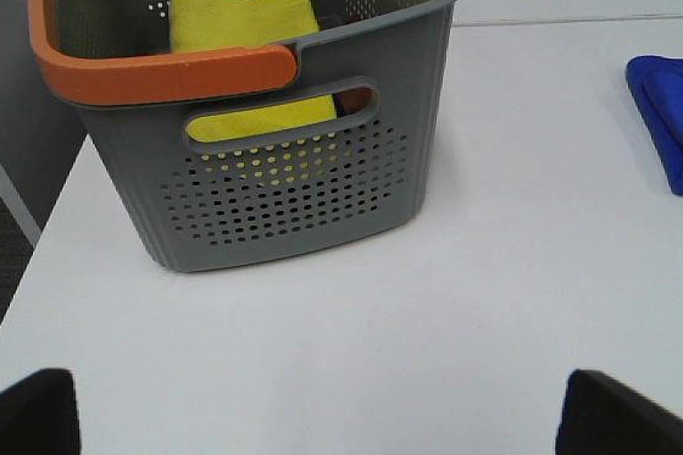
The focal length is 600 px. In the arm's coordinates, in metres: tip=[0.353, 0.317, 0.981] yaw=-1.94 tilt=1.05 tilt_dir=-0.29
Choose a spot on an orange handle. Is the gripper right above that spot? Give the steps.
Orange handle: at (166, 73)
Going straight down, the gripper lands: below the image
Offset right in the image ≈ -0.086 m
Offset up in the image ≈ 0.214 m
Image right, in the arm's axes = (cos(yaw), sin(yaw)) = (cos(-1.94), sin(-1.94)) = (-0.361, -0.933)
Image up, in the arm's axes = (-sin(yaw), cos(yaw)) = (0.933, -0.361)
Move = offset right * image right + offset up * image up = -0.086 * (-0.361, -0.933) + 0.214 * (0.933, -0.361) = (0.231, 0.003) m
Target = tip + move = (0.353, 0.317) + (0.231, 0.003) = (0.584, 0.320) m
Length of the move = sqrt(0.231^2 + 0.003^2) = 0.231 m
Lined up (within 0.02 m)? 0.231 >= 0.02, so no
